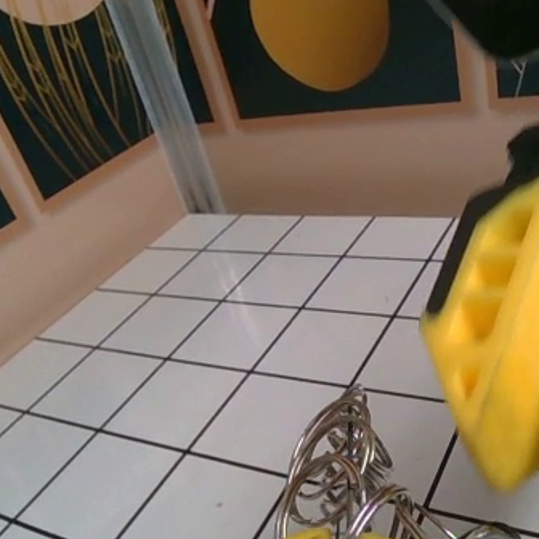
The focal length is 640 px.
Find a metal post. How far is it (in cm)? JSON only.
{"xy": [162, 82], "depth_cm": 85.0}
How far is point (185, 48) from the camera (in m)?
0.83
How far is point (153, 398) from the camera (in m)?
0.57
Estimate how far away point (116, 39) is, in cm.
81.3
